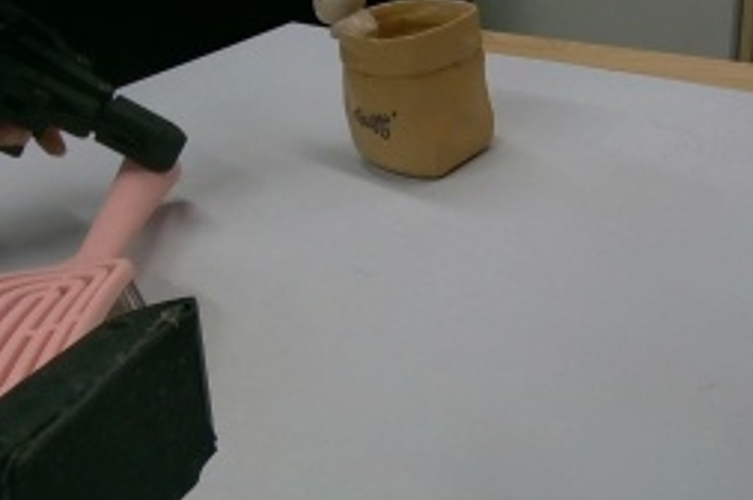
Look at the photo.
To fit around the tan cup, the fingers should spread 72 mm.
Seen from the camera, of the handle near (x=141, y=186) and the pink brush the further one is the handle.
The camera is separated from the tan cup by 322 mm.
